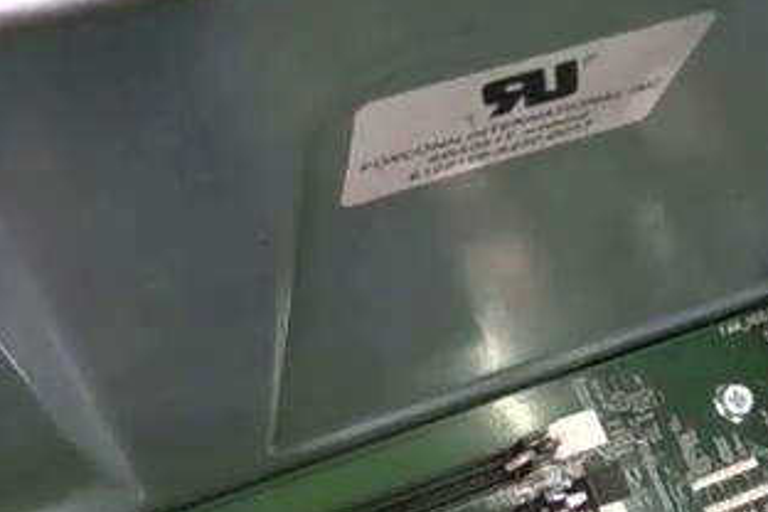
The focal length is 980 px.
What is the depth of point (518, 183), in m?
0.094
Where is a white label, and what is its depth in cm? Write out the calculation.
Pixel: (429, 134)
Edges: (350, 157), (682, 62)
Size in the image = sqrt((682 - 350)**2 + (157 - 62)**2) = 345 px
Actual size ~ 2.9 cm
Distance from the camera = focal length * actual size / size in the image = 980 * 2.9 / 345 = 8.2 cm
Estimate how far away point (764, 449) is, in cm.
19.3
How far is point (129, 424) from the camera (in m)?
0.119
